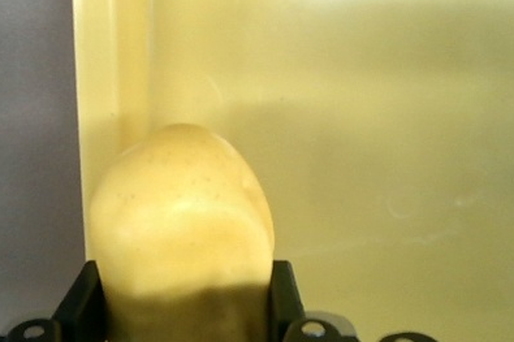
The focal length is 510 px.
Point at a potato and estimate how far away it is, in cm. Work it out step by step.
Position in the image: (180, 213)
Edges: (100, 275), (270, 275)
Apparent size = 270 − 100 = 170 px
Actual size ≈ 4.5 cm
Distance from the camera = focal length × actual size / apparent size = 510 × 4.5 / 170 = 13.5 cm
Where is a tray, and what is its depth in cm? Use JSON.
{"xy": [405, 40], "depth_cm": 21.4}
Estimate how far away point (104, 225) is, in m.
0.132
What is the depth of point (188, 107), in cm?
21.2
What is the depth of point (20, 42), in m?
0.202
